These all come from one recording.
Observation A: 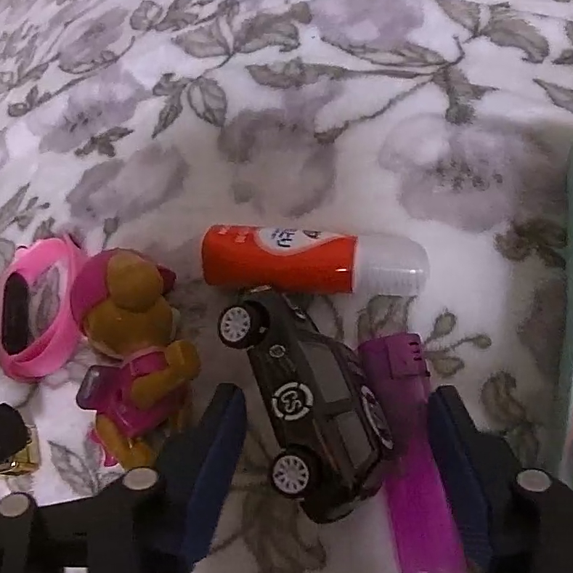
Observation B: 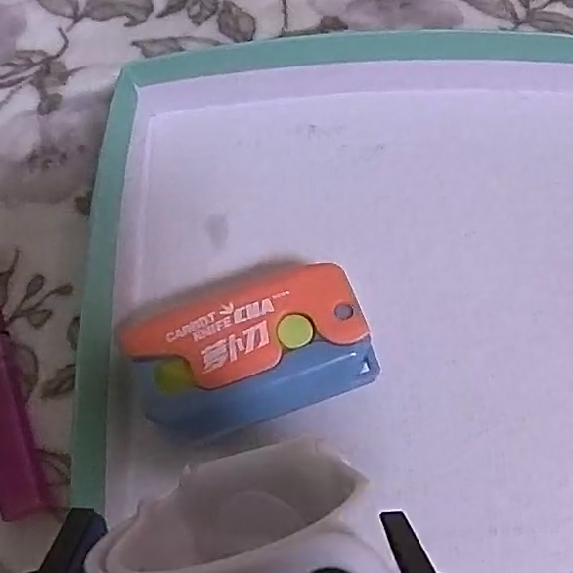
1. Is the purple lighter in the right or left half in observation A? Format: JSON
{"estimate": "right"}
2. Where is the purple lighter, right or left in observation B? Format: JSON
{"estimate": "left"}
